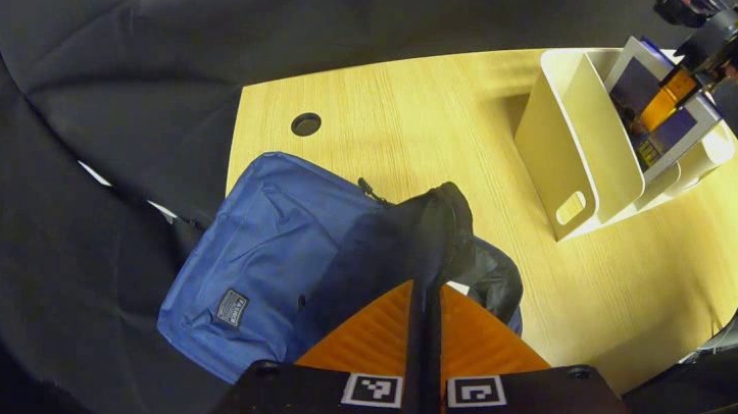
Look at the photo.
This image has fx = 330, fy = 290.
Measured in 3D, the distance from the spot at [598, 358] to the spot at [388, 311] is 45 centimetres.
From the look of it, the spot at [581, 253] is 42 centimetres from the camera.
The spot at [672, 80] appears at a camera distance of 23 centimetres.
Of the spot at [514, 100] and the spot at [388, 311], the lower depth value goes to the spot at [388, 311].
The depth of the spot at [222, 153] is 76 centimetres.
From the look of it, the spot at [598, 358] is 35 centimetres from the camera.
